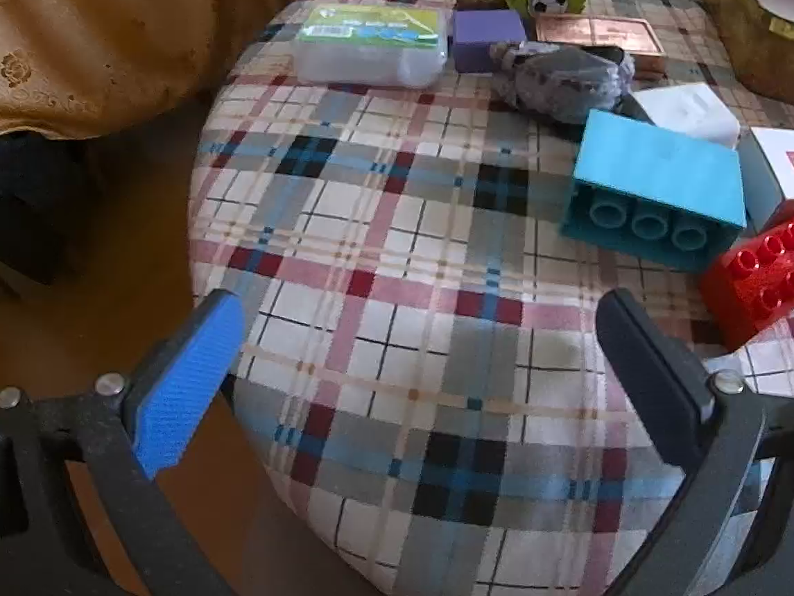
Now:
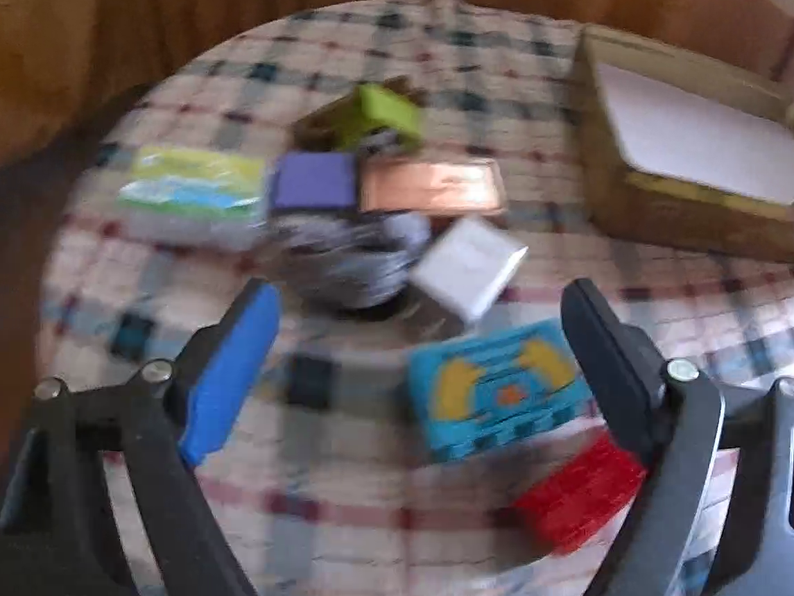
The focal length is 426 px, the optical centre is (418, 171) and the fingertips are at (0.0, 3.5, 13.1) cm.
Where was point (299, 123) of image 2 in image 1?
out of view
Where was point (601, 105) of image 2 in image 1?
out of view
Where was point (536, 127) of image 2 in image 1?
[677, 11]
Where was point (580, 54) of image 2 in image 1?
out of view
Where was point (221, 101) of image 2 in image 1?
out of view
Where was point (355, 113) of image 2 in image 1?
out of view
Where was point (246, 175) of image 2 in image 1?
[424, 21]
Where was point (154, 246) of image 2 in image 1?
[329, 87]
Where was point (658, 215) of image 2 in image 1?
out of view
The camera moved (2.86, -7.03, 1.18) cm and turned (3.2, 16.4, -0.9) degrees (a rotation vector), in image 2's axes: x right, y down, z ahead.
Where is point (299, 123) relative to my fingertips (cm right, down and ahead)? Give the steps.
Same point in image 1: out of view, so can't triangulate
Estimated depth ≈ 25.3 cm
Right of the camera ≈ -7.3 cm
Down from the camera ≈ -2.9 cm
Offset = (right, down, depth) - fingertips = (-7.3, -2.9, 25.3) - (0.0, 3.5, 13.1) = (-7.3, -6.4, 12.2) cm
Between the fingers? no
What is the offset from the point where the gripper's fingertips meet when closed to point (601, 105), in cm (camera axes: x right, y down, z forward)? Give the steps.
Same point in image 1: out of view, so can't triangulate
Estimated depth ≈ 25.0 cm
Right of the camera ≈ 11.6 cm
Down from the camera ≈ -4.2 cm
Offset = (right, down, depth) - fingertips = (11.6, -4.2, 25.0) - (0.0, 3.5, 13.1) = (11.6, -7.7, 11.9) cm
Between the fingers? no
